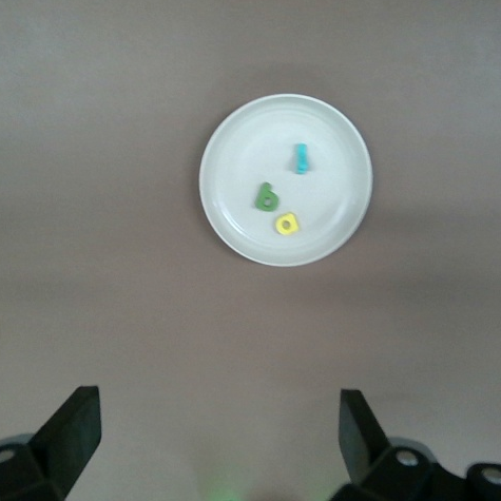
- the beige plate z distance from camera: 49.5 cm
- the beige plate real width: 19.9 cm
